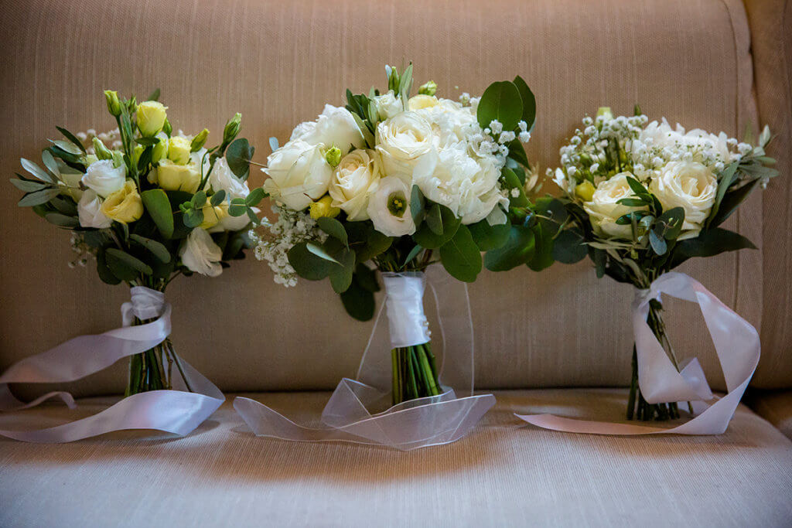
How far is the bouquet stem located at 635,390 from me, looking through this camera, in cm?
Approx. 89.0 centimetres.
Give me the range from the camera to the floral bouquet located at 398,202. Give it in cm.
Approx. 77.2 centimetres.
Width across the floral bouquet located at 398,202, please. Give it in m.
Approx. 0.256 metres.
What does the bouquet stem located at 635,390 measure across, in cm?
Approx. 4.6 centimetres.
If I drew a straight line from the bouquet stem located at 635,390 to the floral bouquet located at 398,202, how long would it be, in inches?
Approx. 13.1 inches.
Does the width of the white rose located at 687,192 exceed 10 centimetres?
No.
